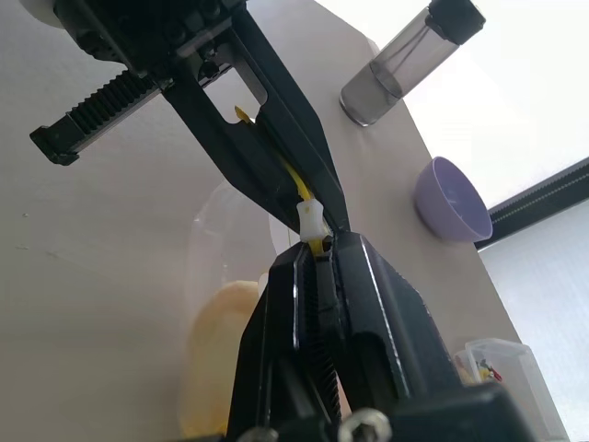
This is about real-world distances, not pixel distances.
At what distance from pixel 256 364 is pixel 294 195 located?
60 millimetres

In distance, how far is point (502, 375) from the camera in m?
0.406

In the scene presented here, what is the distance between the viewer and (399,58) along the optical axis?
46.7 centimetres

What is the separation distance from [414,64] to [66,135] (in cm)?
45.3

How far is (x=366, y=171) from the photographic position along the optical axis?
460 mm

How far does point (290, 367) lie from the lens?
61 millimetres

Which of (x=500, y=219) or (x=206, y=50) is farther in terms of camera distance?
(x=500, y=219)

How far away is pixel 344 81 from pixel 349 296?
1.837 ft

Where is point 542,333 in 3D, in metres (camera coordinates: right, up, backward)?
(0.479, -0.216, -0.680)

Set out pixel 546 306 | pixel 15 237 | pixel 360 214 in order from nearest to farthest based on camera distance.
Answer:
pixel 15 237 → pixel 360 214 → pixel 546 306

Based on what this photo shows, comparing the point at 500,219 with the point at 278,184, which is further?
the point at 500,219

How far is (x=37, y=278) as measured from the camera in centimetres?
16.9

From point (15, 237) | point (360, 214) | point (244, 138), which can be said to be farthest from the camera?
point (360, 214)

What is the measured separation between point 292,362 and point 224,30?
0.317ft

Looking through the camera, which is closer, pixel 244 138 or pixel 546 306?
pixel 244 138

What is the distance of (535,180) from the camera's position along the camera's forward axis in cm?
78.6

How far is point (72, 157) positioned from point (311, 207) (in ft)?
0.311

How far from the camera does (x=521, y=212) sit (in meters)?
0.754

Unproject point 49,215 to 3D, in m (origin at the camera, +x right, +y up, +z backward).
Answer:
(-0.126, 0.002, -0.186)

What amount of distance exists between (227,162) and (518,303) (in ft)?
2.615

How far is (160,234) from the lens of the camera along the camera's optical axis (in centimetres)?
22.7

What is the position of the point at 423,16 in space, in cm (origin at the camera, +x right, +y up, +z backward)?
(16.3, 25.0, -43.8)

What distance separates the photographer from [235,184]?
0.115 m
